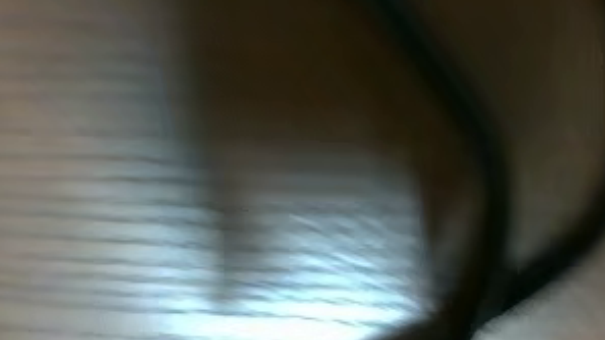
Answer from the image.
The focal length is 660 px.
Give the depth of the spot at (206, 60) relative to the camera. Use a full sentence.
Looking through the camera, the spot at (206, 60) is about 9.9 centimeters away.
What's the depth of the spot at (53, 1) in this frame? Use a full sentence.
Measured from the camera, the spot at (53, 1) is 9.8 centimeters away.
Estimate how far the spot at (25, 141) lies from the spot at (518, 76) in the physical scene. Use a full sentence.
The straight-line distance between the spot at (518, 76) and the spot at (25, 141) is 7.6 centimeters.
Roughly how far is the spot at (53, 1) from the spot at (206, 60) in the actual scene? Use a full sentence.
From the spot at (53, 1) to the spot at (206, 60) it is 2.4 centimeters.
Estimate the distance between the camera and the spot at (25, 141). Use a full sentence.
The distance from the camera to the spot at (25, 141) is 10.4 centimeters.
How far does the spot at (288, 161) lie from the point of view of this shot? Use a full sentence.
The image puts the spot at (288, 161) at a depth of 10.3 centimeters.
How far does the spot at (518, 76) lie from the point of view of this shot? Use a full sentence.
The spot at (518, 76) has a depth from the camera of 9.7 centimeters.
